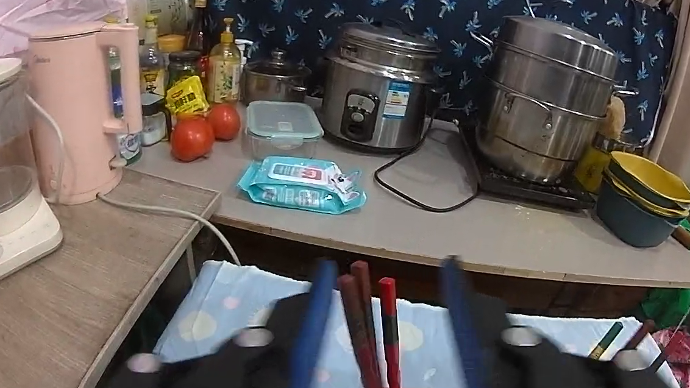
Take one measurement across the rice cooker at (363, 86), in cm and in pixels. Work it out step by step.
Physical size ≈ 23.5 cm
Edge pixels: (326, 82), (433, 94)
Size in pixels = √((433 - 326)² + (94 - 82)²) = 108 px
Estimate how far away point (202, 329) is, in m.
0.344
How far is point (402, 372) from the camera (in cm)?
36.5
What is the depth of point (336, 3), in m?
0.949
